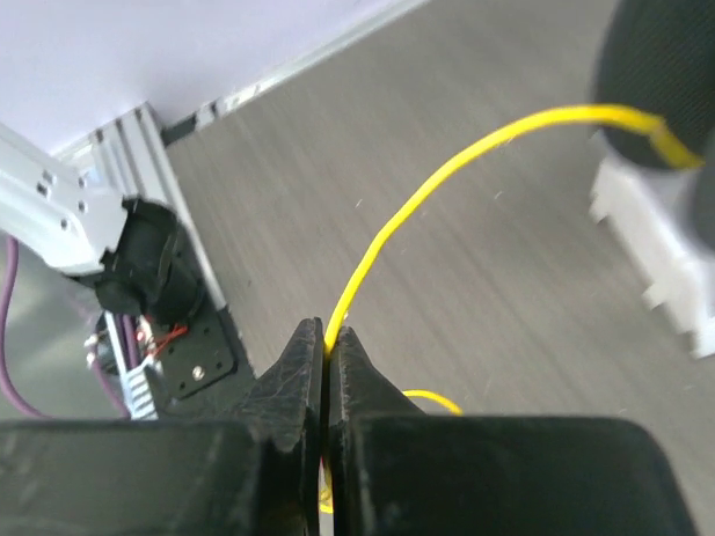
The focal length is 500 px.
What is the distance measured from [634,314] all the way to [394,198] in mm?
241

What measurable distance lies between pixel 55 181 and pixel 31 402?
0.974 feet

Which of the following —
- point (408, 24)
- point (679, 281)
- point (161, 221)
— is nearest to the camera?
point (679, 281)

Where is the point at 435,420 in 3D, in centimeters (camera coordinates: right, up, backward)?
(0.5, -1.1, -3.5)

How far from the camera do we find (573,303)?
0.433 metres

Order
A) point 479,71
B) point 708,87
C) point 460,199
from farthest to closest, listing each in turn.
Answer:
point 479,71 → point 460,199 → point 708,87

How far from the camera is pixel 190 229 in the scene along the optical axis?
560 mm

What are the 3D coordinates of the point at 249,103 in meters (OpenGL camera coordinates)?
(-0.136, 0.207, -0.628)

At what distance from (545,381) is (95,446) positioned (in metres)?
0.422

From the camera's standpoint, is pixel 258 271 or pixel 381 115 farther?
pixel 381 115

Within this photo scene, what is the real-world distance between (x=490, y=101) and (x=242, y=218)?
0.298 m

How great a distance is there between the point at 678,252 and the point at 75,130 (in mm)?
690

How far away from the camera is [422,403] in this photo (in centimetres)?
42.3

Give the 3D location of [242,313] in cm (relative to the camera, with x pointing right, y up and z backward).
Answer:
(-11.5, -4.5, -49.9)

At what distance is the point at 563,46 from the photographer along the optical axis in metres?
0.557

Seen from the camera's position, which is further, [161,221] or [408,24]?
[408,24]

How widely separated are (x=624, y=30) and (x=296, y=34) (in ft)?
1.882

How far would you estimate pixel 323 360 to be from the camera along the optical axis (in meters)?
0.113

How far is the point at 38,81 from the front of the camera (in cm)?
58.2

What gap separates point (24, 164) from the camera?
1.035ft

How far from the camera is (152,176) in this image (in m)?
0.607

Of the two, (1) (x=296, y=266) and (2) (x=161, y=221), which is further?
(1) (x=296, y=266)

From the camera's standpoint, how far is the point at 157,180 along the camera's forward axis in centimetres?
60.3
